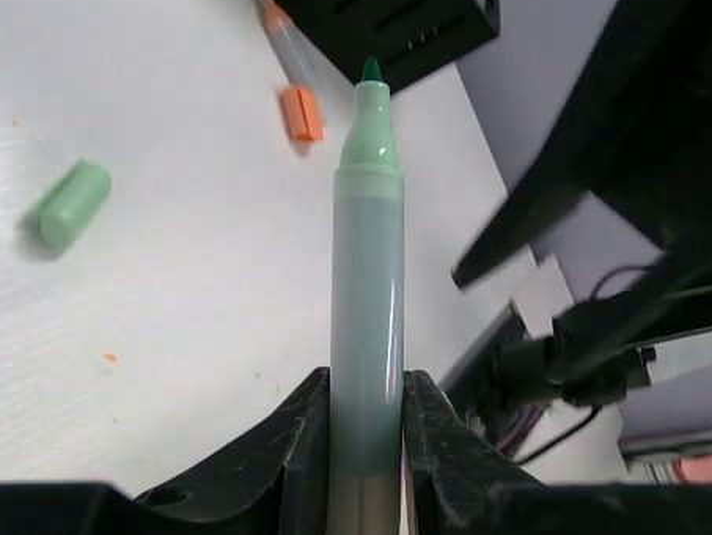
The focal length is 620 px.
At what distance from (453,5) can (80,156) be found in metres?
0.30

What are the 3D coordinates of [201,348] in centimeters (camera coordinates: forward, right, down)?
(33.7, -8.3, 4.4)

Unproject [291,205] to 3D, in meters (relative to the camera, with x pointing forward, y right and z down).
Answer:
(0.435, -0.044, -0.042)

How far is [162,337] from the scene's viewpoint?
0.32m

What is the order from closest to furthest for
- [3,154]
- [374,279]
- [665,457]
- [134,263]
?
[374,279], [3,154], [134,263], [665,457]

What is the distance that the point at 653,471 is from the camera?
0.89m

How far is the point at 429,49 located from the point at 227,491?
0.49 meters

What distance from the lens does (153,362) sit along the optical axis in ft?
1.02

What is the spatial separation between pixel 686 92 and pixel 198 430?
26.5 cm

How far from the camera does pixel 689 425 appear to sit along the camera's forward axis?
783 mm

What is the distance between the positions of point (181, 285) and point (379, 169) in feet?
0.78

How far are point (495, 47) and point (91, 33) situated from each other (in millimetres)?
573

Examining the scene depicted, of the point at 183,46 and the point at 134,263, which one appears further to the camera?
the point at 183,46

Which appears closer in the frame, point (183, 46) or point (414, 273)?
point (183, 46)

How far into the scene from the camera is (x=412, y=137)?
61.5 cm

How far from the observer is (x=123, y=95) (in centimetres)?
35.1

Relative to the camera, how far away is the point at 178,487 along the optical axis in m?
0.08

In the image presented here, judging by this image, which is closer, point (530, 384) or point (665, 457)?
point (530, 384)

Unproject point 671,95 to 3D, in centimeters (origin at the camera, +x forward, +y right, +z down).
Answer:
(18.1, 9.4, -5.1)

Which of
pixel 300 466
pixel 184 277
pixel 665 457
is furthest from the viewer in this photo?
pixel 665 457

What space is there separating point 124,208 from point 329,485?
27.9 cm

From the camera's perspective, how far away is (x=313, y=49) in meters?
0.52

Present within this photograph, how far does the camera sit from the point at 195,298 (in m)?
0.34
